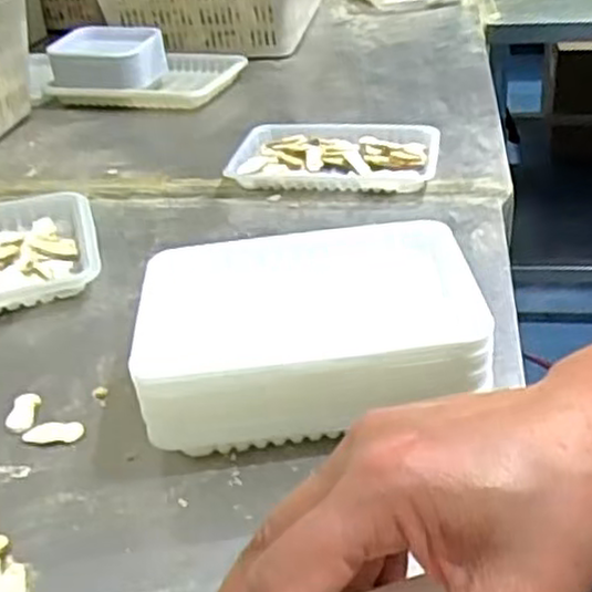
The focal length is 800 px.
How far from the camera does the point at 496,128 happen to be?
103.6 centimetres

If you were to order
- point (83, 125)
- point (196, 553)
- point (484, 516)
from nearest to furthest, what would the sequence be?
point (484, 516)
point (196, 553)
point (83, 125)

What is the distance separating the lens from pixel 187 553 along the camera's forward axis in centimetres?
48.8

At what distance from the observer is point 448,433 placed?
0.757 ft

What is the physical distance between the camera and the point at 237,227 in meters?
0.867

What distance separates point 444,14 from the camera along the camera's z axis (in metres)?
1.623

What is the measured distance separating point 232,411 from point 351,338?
0.295ft

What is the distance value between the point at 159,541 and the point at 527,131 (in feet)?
8.253

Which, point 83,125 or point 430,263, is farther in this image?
point 83,125

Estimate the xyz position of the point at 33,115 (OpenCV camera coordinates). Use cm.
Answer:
(-39.4, -27.2, 123.8)

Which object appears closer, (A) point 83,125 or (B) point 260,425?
(B) point 260,425

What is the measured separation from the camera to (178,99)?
1211 millimetres

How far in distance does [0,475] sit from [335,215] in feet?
1.447

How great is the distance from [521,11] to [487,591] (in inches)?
62.11

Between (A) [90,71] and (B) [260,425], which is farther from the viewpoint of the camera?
(A) [90,71]

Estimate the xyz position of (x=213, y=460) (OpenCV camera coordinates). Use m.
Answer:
(-0.056, 0.114, 0.552)

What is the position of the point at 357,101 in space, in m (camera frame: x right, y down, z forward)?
(0.094, -0.292, 1.195)

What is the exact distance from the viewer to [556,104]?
2.676 meters

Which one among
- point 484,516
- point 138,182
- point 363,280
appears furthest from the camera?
point 138,182

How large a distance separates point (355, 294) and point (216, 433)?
0.434 ft

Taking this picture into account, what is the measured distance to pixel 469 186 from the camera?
34.67 inches

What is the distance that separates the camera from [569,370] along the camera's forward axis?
262 millimetres

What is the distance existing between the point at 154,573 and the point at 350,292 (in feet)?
0.722
